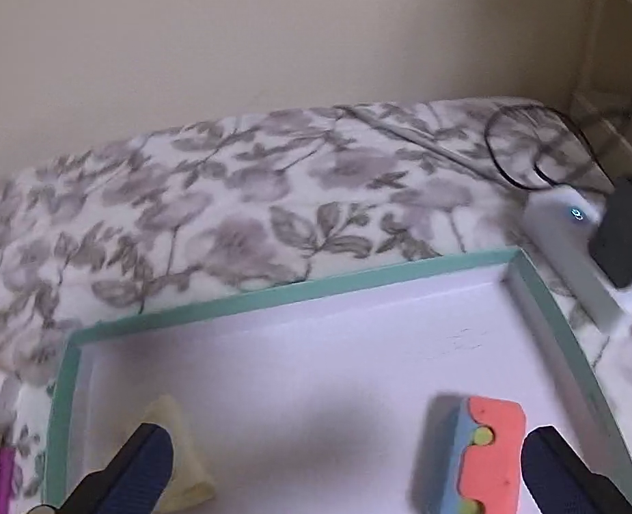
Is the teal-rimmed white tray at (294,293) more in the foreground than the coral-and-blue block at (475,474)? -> no
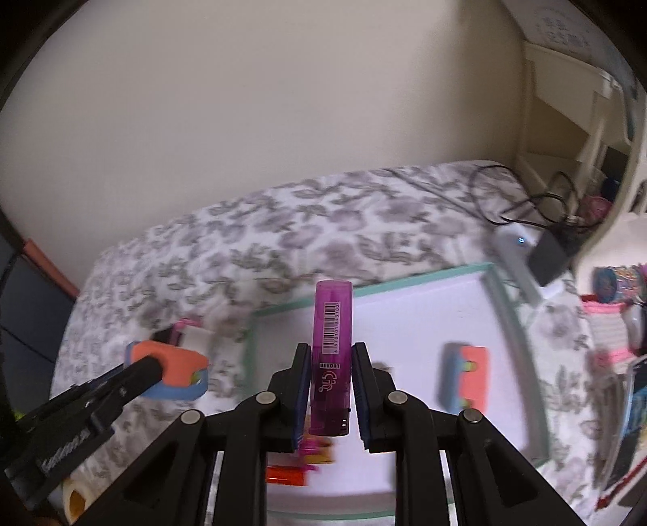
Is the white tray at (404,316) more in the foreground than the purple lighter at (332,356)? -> no
